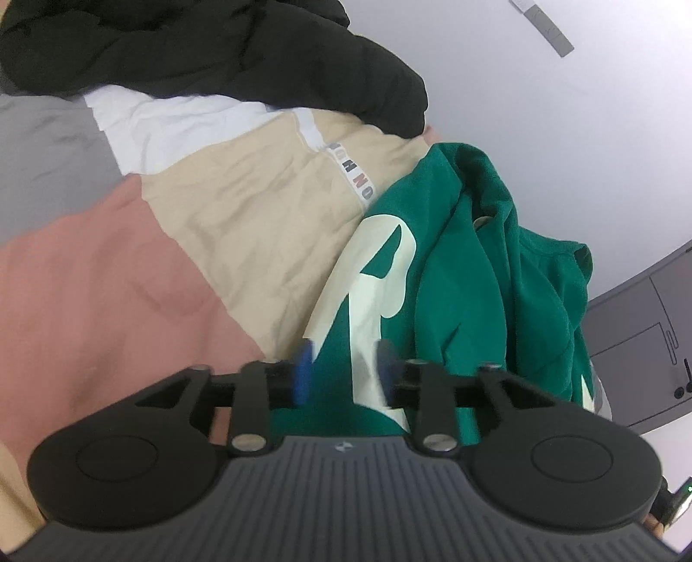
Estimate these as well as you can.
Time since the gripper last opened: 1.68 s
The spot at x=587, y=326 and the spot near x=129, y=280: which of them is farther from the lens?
spot at x=587, y=326
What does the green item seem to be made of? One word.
Fabric
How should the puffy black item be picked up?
Pinch a fold of it gently and lift slowly so it doesn't snag or tear.
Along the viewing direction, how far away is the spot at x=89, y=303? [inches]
5.3
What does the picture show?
A black two-fingered gripper is in front of a crumpled green piece of clothing with a white design, with colour-blocked fabric and a puffy black item nearby.
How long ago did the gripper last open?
The gripper last opened 1.68 s ago.
